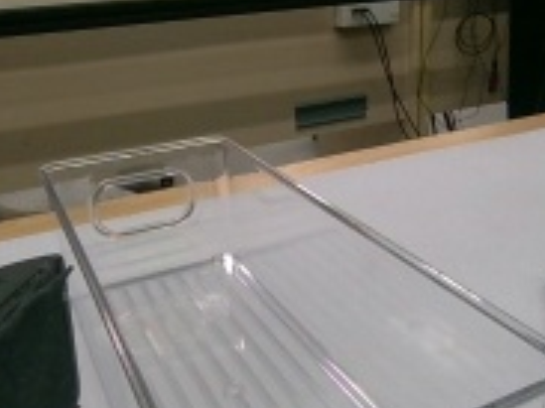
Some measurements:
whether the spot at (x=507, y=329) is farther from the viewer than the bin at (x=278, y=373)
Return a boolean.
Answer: false
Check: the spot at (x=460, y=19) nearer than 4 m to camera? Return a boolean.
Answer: true
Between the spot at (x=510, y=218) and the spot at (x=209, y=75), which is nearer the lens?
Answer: the spot at (x=510, y=218)
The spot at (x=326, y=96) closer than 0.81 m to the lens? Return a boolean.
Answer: false
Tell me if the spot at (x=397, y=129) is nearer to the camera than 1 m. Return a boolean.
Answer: false
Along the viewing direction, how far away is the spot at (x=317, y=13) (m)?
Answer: ~1.61 m
